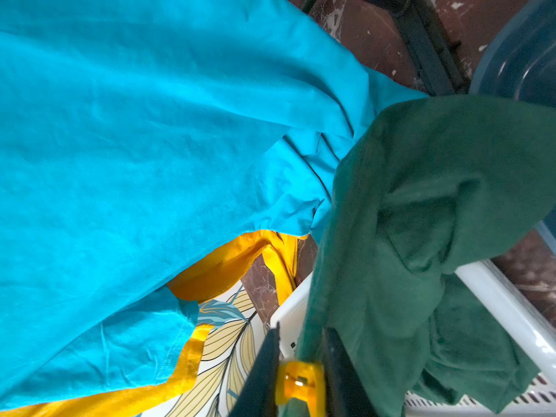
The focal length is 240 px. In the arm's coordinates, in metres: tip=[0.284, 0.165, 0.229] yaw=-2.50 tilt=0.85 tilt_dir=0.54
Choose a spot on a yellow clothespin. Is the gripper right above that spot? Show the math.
Yellow clothespin: pixel (300, 385)
Going straight down, the gripper lands at: (407, 254)
Error right in the image ≈ 0.013 m (measured parallel to the ground, though from here the point appears left of the landing spot)
Error up in the image ≈ 0.002 m
Image right, in the arm's axes = (cos(yaw), sin(yaw)) = (cos(-2.50), sin(-2.50)) = (-0.801, -0.598)
Image up, in the arm's axes = (-sin(yaw), cos(yaw)) = (0.598, -0.801)
Move = error right · image right + error up · image up = 0.013 · (-0.801, -0.598) + 0.002 · (0.598, -0.801) = (-0.009, -0.009) m
Target = tip + move = (0.284, 0.165) + (-0.009, -0.009) = (0.275, 0.156) m
Distance to move = √((-0.009)² + (-0.009)²) = 0.013 m
Lined up (within 0.02 m)? 0.013 < 0.02, so yes
